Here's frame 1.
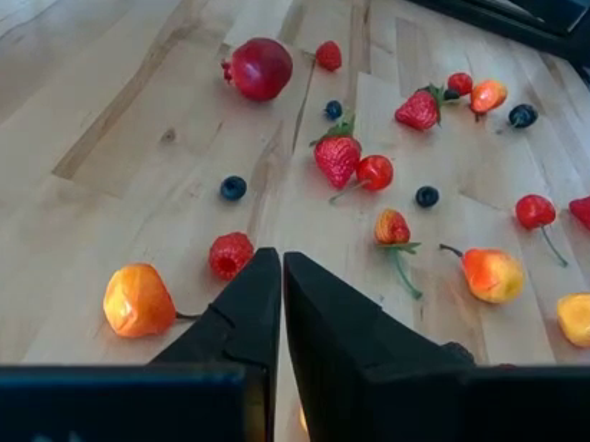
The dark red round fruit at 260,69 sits 14 inches from the camera.
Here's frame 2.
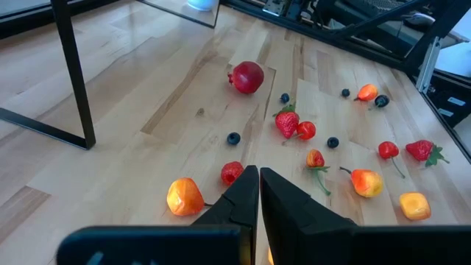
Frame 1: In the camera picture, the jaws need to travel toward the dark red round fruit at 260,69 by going up.
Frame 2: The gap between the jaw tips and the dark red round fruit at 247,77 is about 11 inches.
